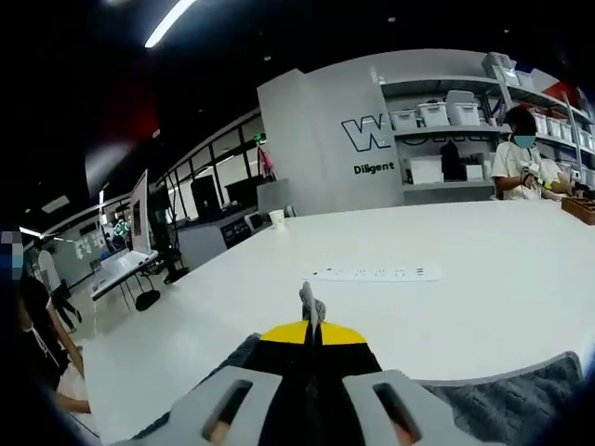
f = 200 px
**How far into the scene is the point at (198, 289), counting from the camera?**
1.5 feet.

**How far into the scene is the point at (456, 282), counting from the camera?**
0.9 feet.

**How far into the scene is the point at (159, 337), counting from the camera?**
0.9 feet.

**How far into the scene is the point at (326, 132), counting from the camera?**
7.8 feet.

